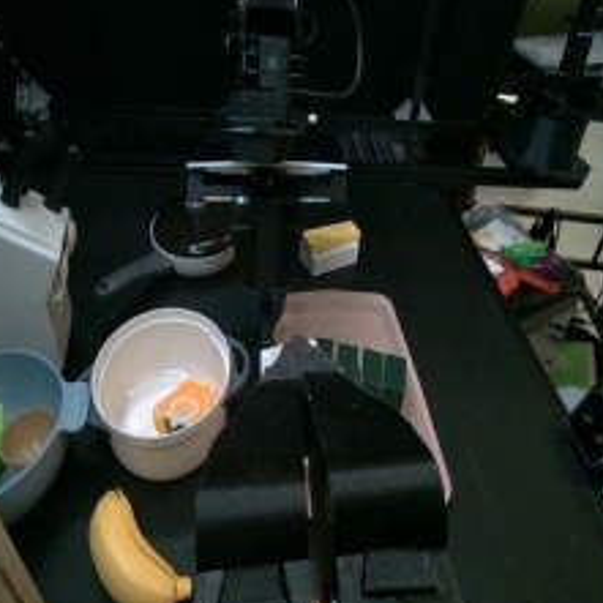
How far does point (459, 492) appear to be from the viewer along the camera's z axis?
73 millimetres

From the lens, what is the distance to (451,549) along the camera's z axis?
0.072 metres

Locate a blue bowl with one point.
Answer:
(6, 424)

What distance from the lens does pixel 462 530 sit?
7.2 centimetres

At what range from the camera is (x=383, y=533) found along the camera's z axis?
72 millimetres
